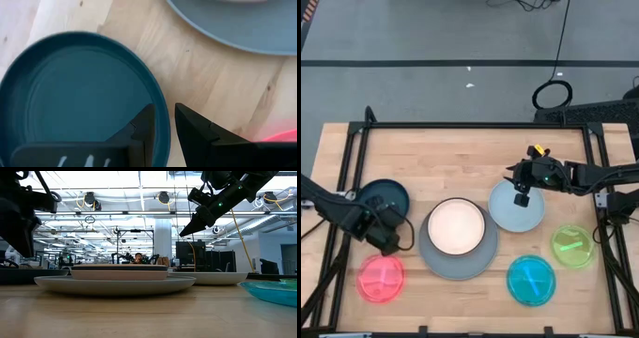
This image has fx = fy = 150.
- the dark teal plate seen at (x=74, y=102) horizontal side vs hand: left
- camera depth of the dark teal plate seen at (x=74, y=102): 17.7 cm
